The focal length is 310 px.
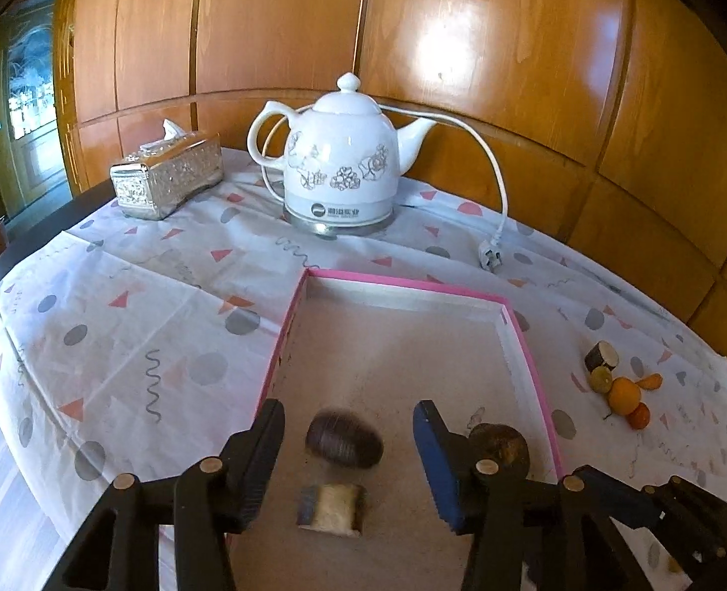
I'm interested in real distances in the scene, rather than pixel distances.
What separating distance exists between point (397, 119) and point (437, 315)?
0.333 metres

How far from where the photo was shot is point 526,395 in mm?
202

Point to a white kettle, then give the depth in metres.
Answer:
(340, 160), 0.314 metres

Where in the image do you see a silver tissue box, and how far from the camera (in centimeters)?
(167, 175), 35.7 centimeters

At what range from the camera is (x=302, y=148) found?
320 mm

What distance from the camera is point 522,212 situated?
1.428 ft

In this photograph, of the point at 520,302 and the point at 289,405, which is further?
the point at 520,302

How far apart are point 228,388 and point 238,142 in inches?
21.42

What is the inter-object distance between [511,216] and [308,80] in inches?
15.98

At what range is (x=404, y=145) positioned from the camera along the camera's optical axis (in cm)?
34.4

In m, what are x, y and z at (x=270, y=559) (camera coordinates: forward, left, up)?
(0.110, 0.047, -0.136)

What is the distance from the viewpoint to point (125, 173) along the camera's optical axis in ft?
1.083

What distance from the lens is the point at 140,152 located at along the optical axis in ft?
1.108

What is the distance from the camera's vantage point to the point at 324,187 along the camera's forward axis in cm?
33.2

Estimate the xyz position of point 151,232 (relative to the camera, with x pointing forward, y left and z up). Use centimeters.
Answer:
(34.5, 29.0, 9.4)

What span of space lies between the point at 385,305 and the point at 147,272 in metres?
0.260

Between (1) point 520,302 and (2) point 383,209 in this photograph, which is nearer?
(1) point 520,302

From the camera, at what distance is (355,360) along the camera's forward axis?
0.225 metres

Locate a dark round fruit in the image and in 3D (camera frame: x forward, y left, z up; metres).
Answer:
(344, 442), at (0.142, 0.009, -0.074)

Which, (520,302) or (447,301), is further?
(520,302)
